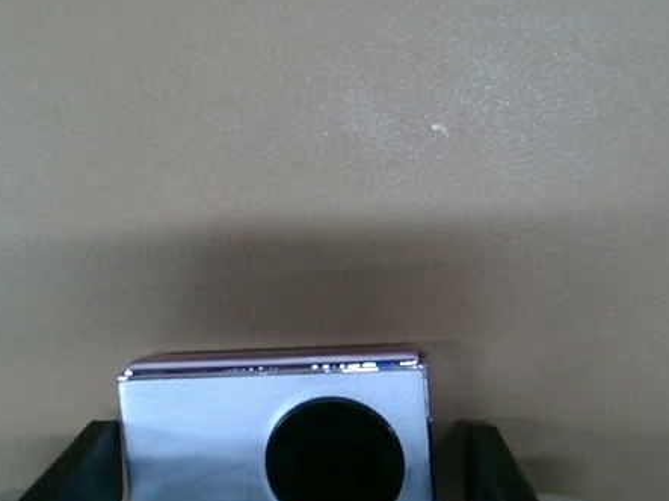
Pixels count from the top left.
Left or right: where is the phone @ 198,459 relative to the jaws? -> The phone @ 198,459 is positioned to the gripper's left.
